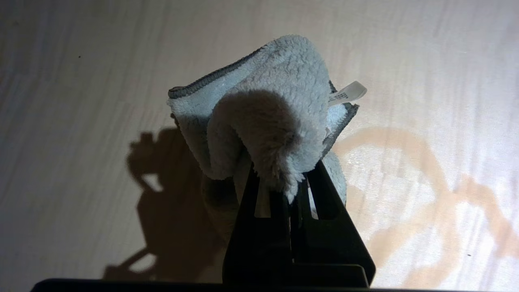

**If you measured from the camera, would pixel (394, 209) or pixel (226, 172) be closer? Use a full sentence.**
Between pixel (394, 209) and pixel (226, 172), the one that comes first in depth is pixel (226, 172).

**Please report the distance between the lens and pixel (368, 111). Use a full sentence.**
The depth at pixel (368, 111) is 8.8 inches.

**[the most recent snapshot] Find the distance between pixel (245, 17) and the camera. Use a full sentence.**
The image puts pixel (245, 17) at a depth of 8.5 inches.

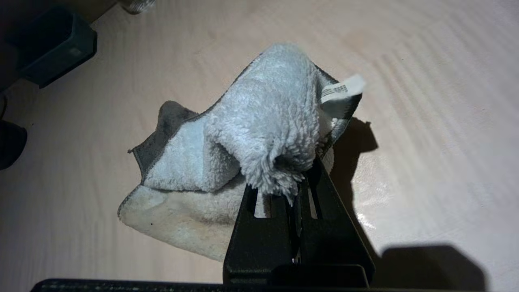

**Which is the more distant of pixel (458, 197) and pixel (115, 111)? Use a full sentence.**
In terms of distance to the camera, between pixel (458, 197) and pixel (115, 111) the larger belongs to pixel (115, 111).

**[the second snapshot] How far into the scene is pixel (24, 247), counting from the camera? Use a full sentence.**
From where the picture was taken, pixel (24, 247) is about 11.6 inches away.

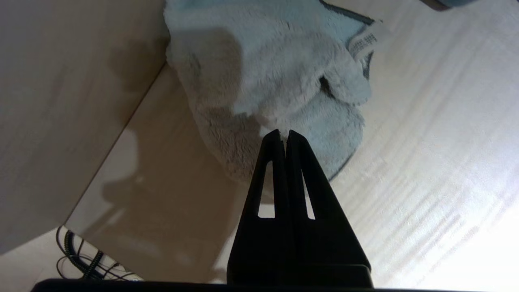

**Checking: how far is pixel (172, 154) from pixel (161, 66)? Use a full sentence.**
Going straight from pixel (172, 154) to pixel (161, 66) covers 2.8 inches.

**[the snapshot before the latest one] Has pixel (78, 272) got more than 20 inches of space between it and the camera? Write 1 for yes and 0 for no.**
0

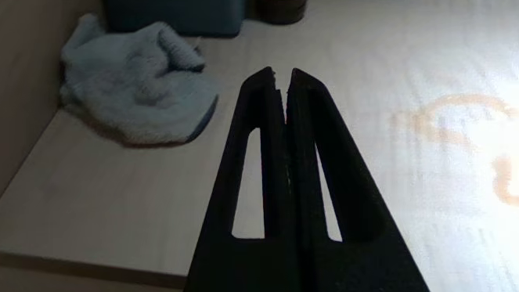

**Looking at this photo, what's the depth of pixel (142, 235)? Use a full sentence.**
Pixel (142, 235) appears at a camera distance of 15.5 inches.

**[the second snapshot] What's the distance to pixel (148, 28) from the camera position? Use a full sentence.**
Pixel (148, 28) has a depth from the camera of 14.0 inches.

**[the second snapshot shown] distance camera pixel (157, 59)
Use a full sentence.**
The camera sees pixel (157, 59) at a depth of 12.8 inches.

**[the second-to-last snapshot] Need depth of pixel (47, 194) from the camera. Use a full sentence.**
Pixel (47, 194) sits 6.8 inches from the camera.

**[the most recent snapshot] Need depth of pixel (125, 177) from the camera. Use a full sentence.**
Pixel (125, 177) has a depth from the camera of 17.2 inches.

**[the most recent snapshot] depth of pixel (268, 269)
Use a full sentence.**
The range from the camera to pixel (268, 269) is 3.2 inches.

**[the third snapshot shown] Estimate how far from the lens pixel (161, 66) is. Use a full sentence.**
Pixel (161, 66) appears at a camera distance of 8.0 inches.

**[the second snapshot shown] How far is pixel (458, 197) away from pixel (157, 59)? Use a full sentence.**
Going straight from pixel (458, 197) to pixel (157, 59) covers 13.0 inches.

